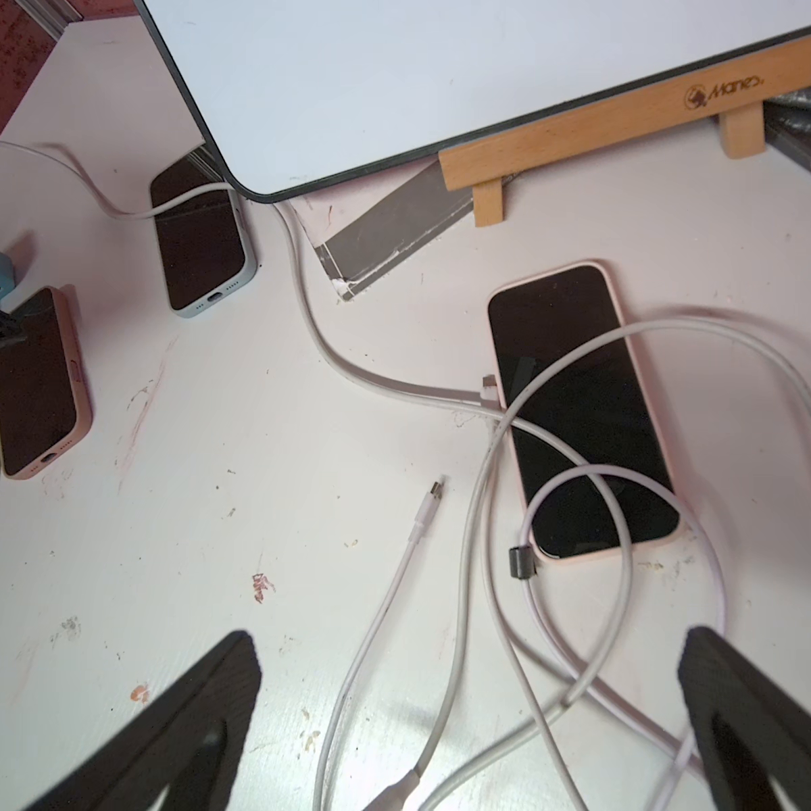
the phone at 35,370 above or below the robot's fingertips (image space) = above
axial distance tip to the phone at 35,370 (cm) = 26.9
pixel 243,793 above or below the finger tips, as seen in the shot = below
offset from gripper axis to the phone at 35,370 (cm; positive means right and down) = -34.5, 5.6
